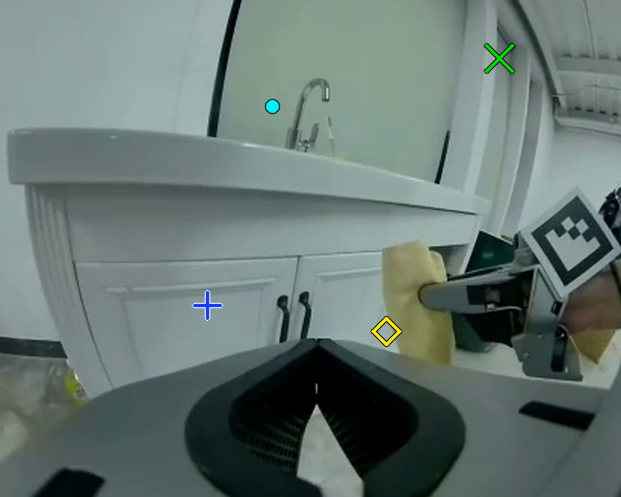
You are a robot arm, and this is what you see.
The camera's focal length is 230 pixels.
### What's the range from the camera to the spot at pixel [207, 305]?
Around 11.8in.

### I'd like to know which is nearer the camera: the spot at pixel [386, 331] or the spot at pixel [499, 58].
The spot at pixel [386, 331].

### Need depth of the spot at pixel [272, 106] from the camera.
Around 30.9in.

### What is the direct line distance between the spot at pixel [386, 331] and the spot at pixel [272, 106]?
Around 34.4in.

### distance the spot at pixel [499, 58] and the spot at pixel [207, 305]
Around 114.8in.

